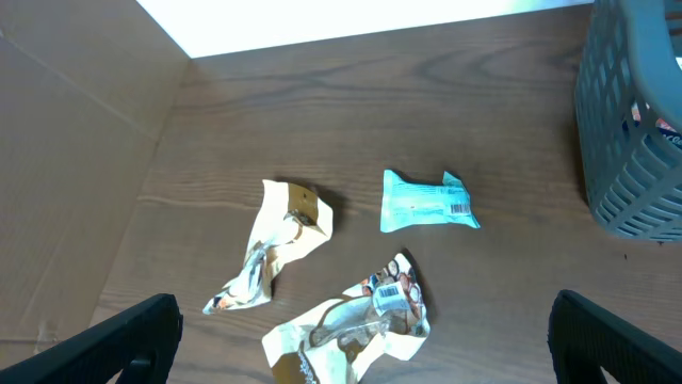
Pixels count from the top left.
Prompt: Would the gripper's fingertips need to travel 20 cm or less in a straight line to reach the barcode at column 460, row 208?
Response: nope

Prompt: Which side of the gripper jaws is the teal packet on in the image, right or left?
Response: right

